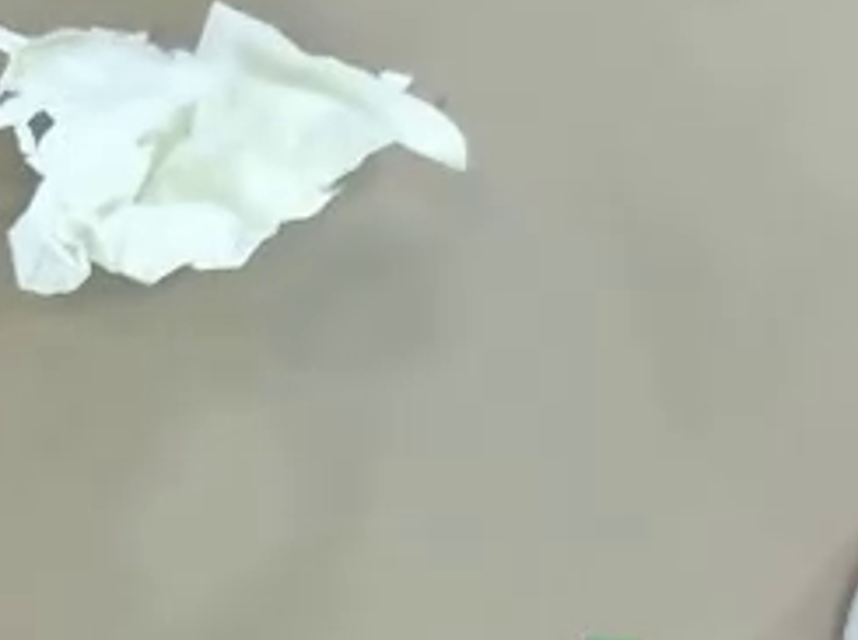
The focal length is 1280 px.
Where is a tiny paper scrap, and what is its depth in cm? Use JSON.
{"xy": [169, 155], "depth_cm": 22.6}
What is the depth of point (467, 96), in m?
0.260
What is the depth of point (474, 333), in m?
0.280
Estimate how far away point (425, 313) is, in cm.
27.5
